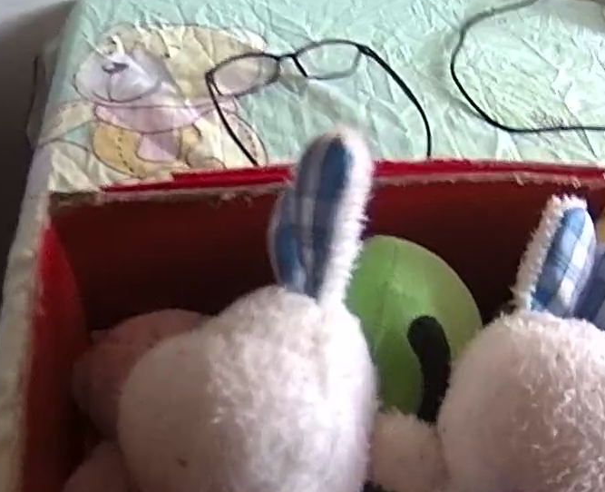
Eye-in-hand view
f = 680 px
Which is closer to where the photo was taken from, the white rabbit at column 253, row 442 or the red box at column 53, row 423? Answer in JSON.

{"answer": "white rabbit"}

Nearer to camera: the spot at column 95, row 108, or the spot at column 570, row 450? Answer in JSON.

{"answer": "spot at column 570, row 450"}

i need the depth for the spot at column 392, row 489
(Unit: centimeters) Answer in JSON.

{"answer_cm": 19.0}

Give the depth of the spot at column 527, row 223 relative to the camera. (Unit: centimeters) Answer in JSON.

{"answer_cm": 28.3}

